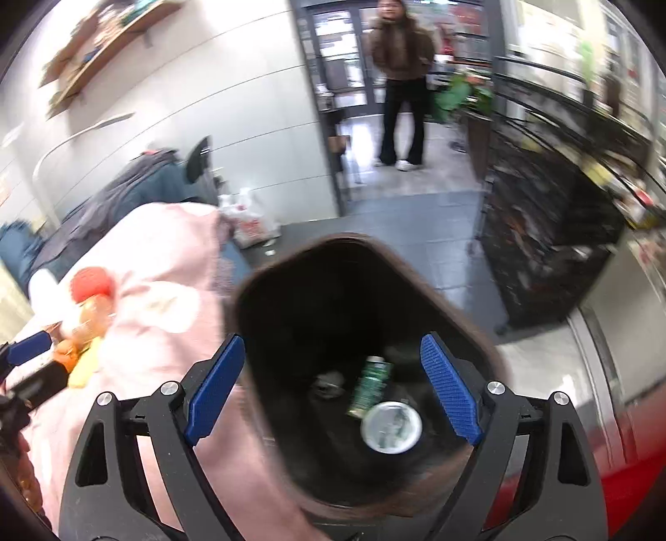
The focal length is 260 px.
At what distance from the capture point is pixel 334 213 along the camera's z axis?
148.3 cm

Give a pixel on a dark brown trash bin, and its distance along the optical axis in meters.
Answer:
(267, 287), 0.330 meters

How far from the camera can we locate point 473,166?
66.58 inches

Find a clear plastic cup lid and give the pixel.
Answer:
(391, 427)

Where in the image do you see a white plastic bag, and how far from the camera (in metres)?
(250,221), 1.284 metres

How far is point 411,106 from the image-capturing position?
168.9 centimetres

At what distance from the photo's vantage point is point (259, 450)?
0.564 feet

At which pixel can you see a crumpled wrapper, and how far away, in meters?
(329, 381), 0.481 meters

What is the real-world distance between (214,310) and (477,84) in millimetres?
2317

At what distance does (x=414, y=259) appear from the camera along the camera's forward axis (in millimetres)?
1174

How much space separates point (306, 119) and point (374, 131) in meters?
2.286

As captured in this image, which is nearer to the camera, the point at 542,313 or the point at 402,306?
the point at 402,306

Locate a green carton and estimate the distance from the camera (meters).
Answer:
(371,385), 0.437 meters

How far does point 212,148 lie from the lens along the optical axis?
1.157 metres

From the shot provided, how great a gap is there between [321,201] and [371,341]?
1.075 metres

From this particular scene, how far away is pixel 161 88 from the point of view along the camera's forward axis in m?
0.851

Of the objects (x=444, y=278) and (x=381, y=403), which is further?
(x=444, y=278)

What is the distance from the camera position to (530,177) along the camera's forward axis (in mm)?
571

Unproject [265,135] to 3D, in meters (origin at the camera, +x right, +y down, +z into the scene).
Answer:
(-0.343, -0.670, 1.129)

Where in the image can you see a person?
(402, 79)

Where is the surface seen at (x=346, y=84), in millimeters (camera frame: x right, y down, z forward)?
(195, -2927, 3287)

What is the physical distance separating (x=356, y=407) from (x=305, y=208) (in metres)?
1.219
